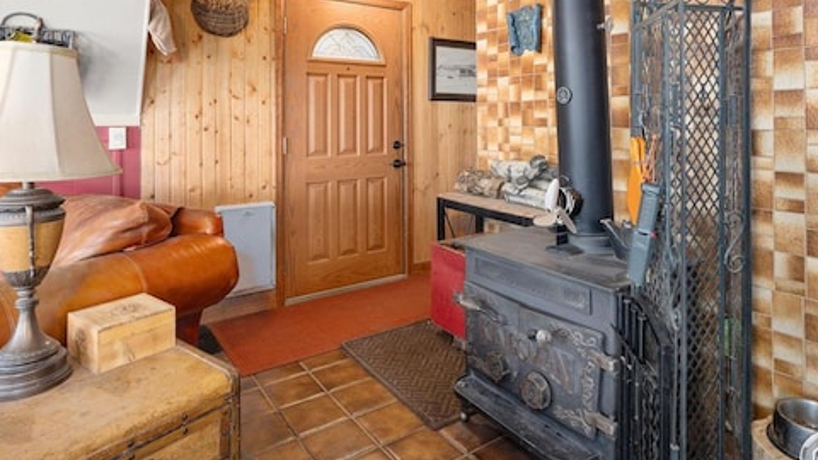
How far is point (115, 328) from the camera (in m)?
1.37
